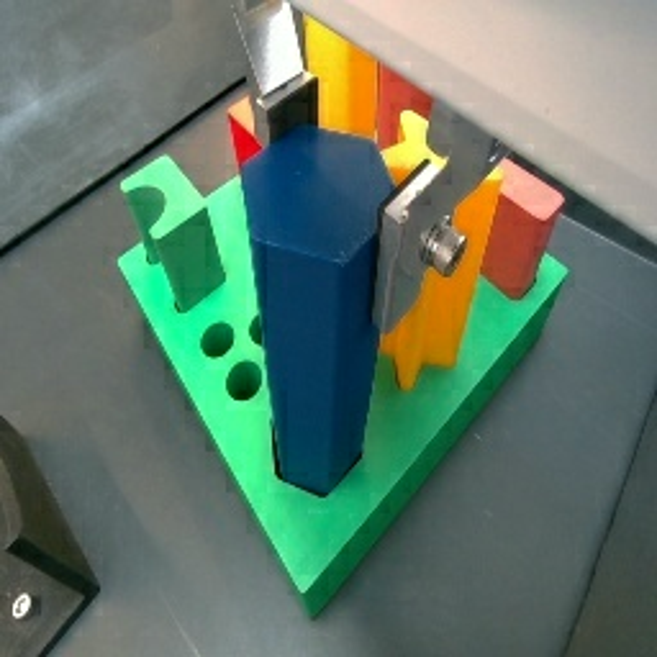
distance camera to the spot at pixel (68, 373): 318 millimetres
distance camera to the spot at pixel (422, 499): 251 millimetres
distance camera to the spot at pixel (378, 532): 227 millimetres
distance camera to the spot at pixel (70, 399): 307 millimetres
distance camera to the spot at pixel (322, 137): 149 millimetres
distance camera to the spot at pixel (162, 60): 476 millimetres
